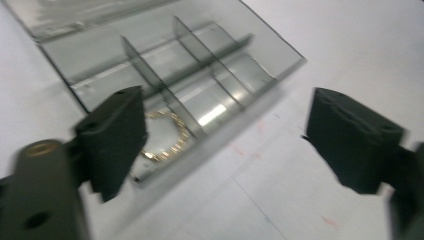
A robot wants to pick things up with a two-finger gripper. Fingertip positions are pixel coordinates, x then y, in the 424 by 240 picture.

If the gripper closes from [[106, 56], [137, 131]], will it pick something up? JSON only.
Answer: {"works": false, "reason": "finger_hits_object"}

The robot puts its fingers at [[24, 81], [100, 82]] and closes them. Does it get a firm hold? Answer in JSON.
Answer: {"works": true}

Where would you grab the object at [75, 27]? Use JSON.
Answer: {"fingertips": [[41, 88], [82, 74]]}

